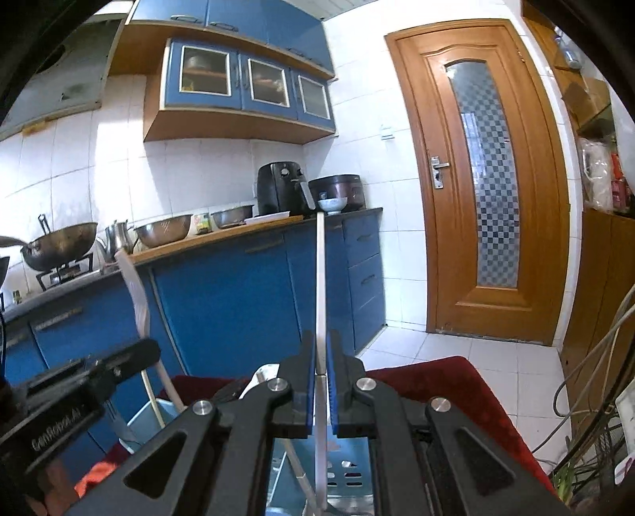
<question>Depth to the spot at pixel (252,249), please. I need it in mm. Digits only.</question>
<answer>745</answer>
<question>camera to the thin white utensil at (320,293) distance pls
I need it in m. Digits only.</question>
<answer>0.139</answer>
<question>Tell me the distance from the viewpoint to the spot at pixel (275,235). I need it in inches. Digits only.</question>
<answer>32.2</answer>
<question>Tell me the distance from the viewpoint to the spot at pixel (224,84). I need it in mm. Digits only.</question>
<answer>755</answer>
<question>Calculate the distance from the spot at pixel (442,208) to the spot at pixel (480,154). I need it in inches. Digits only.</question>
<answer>15.5</answer>
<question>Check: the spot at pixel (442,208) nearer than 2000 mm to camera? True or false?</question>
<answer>True.</answer>
